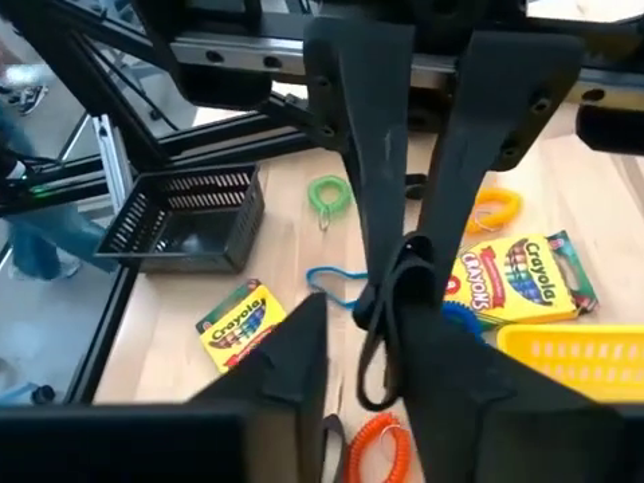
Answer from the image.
> Which is closer: the spot at (568, 46), the spot at (16, 211)?
(A) the spot at (568, 46)
(B) the spot at (16, 211)
A
> Which is nearer to us in this shot, the spot at (16, 321) or the spot at (306, 113)?
(A) the spot at (306, 113)
(B) the spot at (16, 321)
A
> distance from camera to the spot at (77, 95)?
(A) 46.7 centimetres
(B) 28.4 centimetres
A
> So how far away from us is the spot at (266, 118) in this picture?
(A) 26.6 centimetres
(B) 53.2 centimetres
(C) 13.3 centimetres
B
> What's the range from the camera to the spot at (290, 176)?
(A) 12.3 centimetres
(B) 96.7 centimetres
(C) 24.5 centimetres
(D) 48.7 centimetres
D
> So how far is the spot at (306, 113) from the spot at (568, 46)?
(A) 80.4 centimetres
(B) 38.1 centimetres
B
